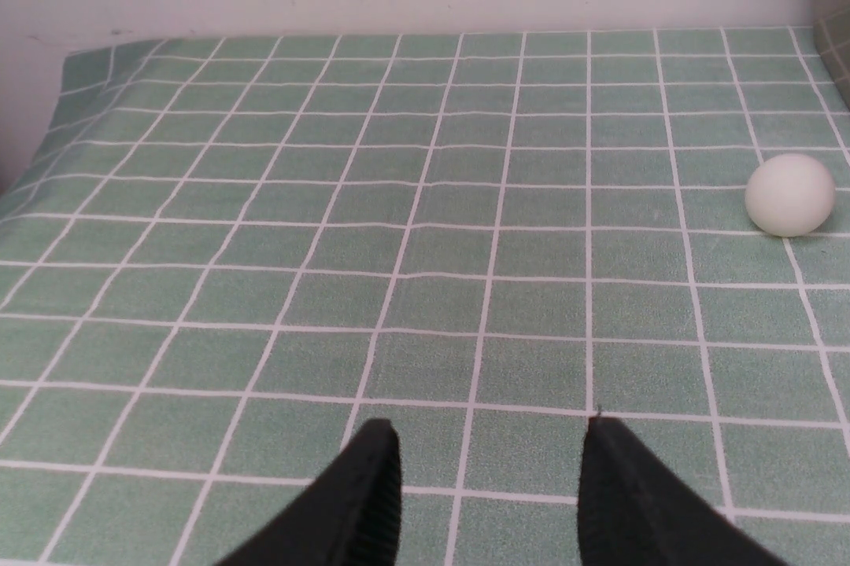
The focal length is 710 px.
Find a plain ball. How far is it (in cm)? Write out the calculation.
Pixel: (792, 185)
Edge pixels: (790, 153), (790, 237)
Apparent size = 237 - 153 = 84 px
Physical size ≈ 4.0 cm
Distance from the camera = focal length · physical size / apparent size = 710 · 4.0 / 84 = 33.8 cm
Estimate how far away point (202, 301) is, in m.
0.35
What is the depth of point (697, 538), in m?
0.08
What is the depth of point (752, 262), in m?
0.35
